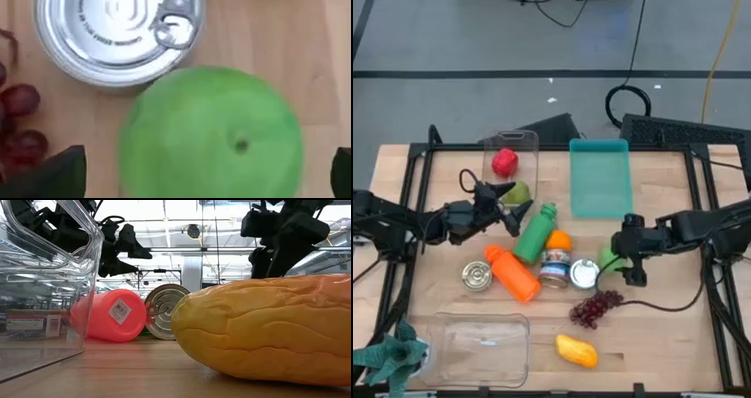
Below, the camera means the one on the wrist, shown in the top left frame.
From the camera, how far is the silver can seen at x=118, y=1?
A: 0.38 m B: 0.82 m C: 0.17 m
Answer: C
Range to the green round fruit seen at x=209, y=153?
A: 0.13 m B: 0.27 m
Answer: A
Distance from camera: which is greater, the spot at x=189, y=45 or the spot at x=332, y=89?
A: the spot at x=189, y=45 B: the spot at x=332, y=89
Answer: B
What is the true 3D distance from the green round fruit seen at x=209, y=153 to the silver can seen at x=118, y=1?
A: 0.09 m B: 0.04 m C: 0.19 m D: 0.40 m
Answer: A
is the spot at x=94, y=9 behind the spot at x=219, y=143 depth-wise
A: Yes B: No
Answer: A
